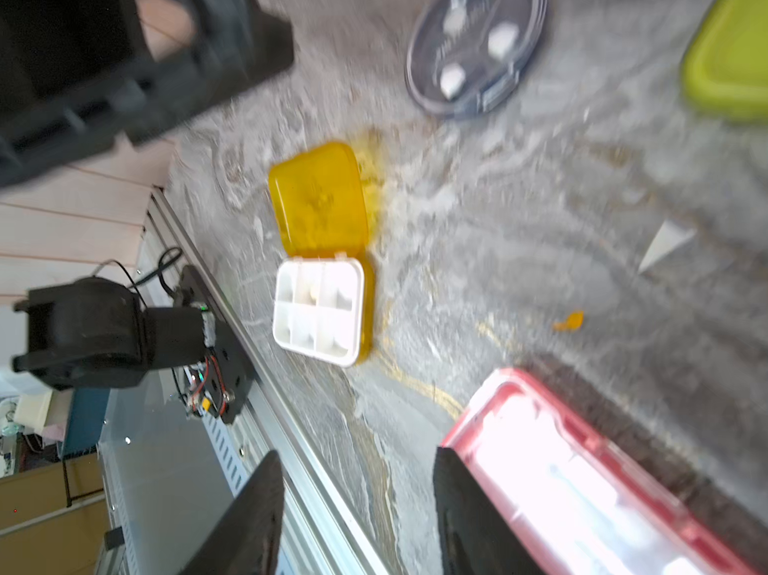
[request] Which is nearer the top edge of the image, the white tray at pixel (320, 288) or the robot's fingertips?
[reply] the white tray at pixel (320, 288)
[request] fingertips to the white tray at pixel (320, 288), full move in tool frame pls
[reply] 1.3 inches to the left, 1.0 inches down and 5.9 inches forward
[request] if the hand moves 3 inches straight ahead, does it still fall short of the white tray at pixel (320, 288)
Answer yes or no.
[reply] yes
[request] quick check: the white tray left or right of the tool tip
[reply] left
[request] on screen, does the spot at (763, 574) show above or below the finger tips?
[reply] below
